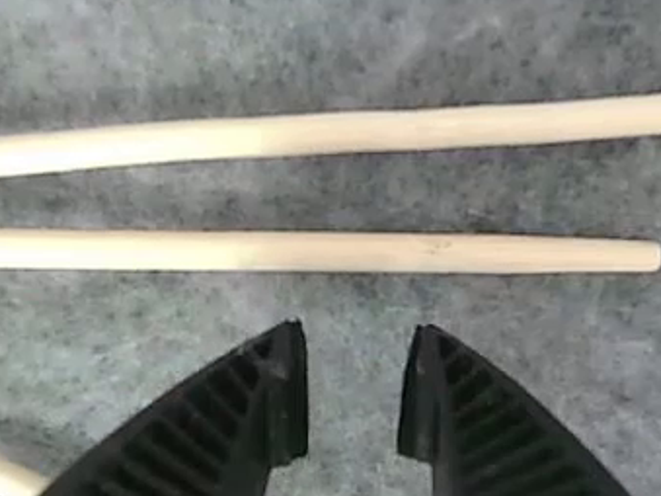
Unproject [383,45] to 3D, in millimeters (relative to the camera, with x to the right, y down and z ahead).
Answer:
(7, -29, 124)

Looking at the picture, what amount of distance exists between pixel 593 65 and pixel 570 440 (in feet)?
0.172

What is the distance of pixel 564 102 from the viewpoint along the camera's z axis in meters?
0.123

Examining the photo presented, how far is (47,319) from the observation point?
13.9 centimetres

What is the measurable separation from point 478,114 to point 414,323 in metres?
0.034

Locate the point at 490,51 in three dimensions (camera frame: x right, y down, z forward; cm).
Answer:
(2.3, -2.8, 12.2)

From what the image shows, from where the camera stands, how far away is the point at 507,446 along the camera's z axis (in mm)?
105

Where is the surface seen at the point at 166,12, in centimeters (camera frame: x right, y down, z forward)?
(-2.3, -3.3, 12.5)

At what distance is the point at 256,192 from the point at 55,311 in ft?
0.121

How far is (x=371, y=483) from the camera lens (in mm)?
143

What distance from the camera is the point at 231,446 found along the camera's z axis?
10.5 cm

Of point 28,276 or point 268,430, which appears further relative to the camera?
point 28,276

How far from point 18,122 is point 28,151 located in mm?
12

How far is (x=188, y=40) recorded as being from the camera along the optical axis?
0.126 metres

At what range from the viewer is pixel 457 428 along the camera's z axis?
0.356ft

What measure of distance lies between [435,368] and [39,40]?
0.073m

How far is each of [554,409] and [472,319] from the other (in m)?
0.020

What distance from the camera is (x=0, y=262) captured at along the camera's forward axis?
0.129 meters

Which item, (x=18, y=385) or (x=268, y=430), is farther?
(x=18, y=385)

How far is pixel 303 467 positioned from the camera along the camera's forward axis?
0.144 m
